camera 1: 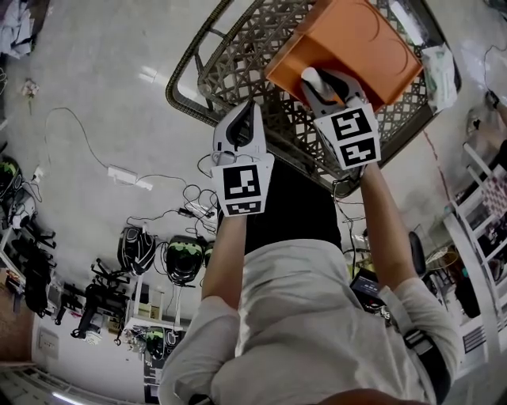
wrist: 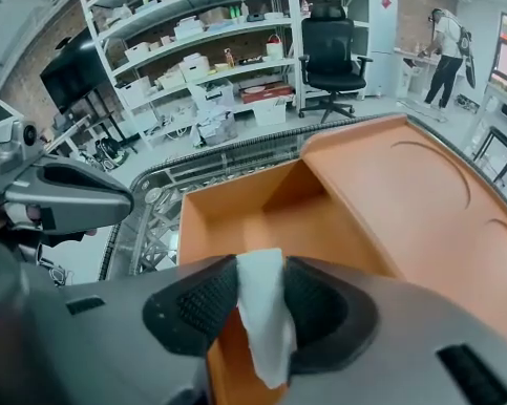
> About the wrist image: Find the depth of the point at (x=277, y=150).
Roughly 0.26 m.
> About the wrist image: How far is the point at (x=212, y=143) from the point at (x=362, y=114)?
Roughly 1.70 m.
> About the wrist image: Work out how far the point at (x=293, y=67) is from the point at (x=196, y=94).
Roughly 1.28 m.
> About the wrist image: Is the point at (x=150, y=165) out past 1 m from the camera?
Yes.
